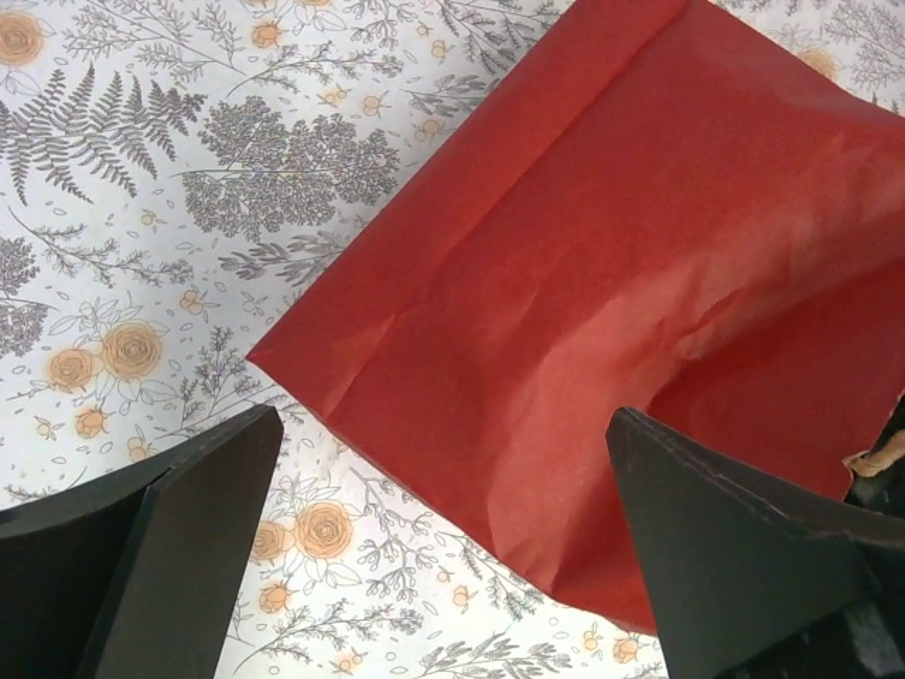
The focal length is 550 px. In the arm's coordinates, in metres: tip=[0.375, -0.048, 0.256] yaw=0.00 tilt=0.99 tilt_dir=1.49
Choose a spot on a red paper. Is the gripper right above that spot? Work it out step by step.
Red paper: pixel (658, 229)
Going straight down, the gripper lands at: (418, 412)
Error right in the picture ≈ 0.114 m
Error up in the picture ≈ 0.088 m
Picture right, in the arm's axes = (cos(yaw), sin(yaw)) = (cos(0.00), sin(0.00)) = (1.000, 0.000)
Picture up, in the arm's axes = (-sin(yaw), cos(yaw)) = (0.000, 1.000)
Move = error right · picture right + error up · picture up = 0.114 · (1.000, 0.000) + 0.088 · (0.000, 1.000) = (0.114, 0.088) m
Goal = tip + move = (0.375, -0.048) + (0.114, 0.088) = (0.489, 0.040) m
Length of the move = √(0.114² + 0.088²) = 0.144 m
Lined up (within 0.02 m)? 0.144 ≥ 0.02, so no
